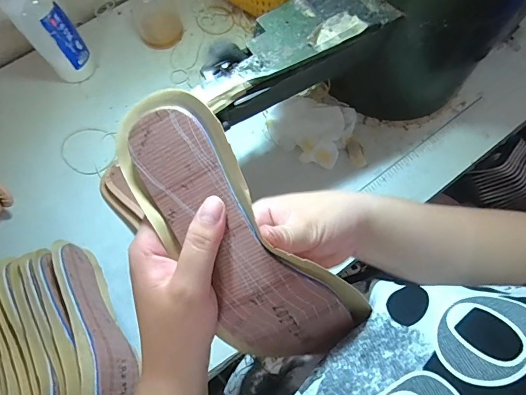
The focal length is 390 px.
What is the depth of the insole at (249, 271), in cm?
26.4
